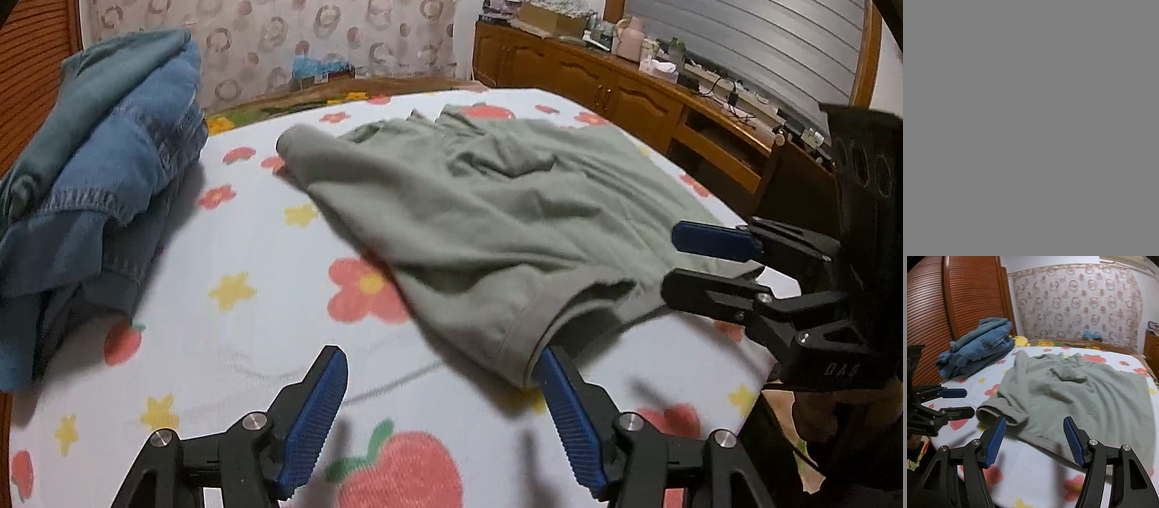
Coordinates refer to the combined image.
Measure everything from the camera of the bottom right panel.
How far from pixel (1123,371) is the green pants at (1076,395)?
Best guess: 186 millimeters.
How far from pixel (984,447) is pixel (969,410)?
Best guess: 108 millimeters.
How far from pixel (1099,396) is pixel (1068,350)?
Best guess: 254 millimeters.
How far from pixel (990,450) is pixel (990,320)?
Best guess: 487 millimeters.
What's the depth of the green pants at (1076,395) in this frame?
Approximately 206 millimeters.
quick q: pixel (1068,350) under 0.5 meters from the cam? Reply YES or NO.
YES
